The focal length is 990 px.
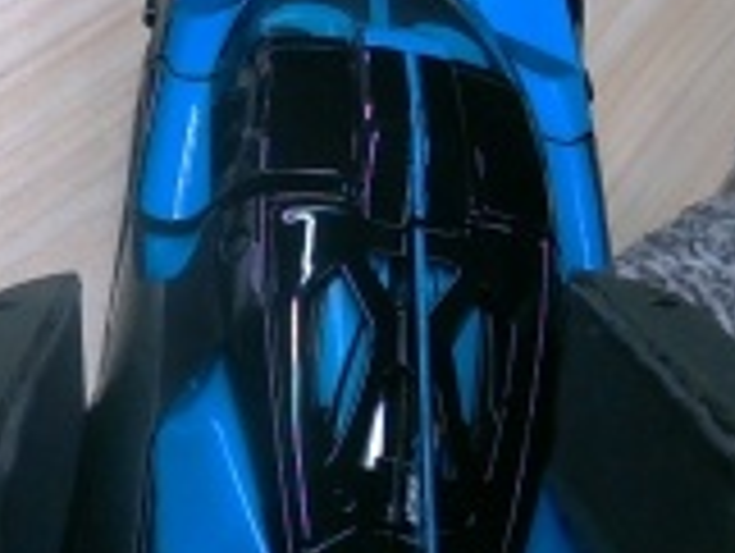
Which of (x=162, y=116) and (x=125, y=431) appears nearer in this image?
(x=125, y=431)

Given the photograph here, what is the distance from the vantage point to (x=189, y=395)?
0.290ft

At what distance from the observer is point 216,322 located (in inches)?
3.61

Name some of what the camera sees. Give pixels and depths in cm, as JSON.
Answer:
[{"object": "blue toy car", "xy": [358, 308], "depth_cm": 9.3}]

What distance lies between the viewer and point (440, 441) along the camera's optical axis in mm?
89

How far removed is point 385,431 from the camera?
0.288ft

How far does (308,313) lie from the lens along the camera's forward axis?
92mm

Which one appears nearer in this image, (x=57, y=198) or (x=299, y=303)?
(x=299, y=303)

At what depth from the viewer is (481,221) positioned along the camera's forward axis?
10.1 cm

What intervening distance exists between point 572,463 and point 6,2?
0.125 m

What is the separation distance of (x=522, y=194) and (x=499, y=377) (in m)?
0.022

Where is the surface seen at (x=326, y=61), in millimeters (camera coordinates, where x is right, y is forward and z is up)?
(-5, 109, 23)

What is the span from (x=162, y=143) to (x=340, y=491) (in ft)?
0.144

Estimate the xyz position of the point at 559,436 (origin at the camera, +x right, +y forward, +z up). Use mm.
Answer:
(17, 93, -15)

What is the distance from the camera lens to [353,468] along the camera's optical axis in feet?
0.282

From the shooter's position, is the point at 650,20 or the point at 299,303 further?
the point at 650,20

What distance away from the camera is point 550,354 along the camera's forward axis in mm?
98
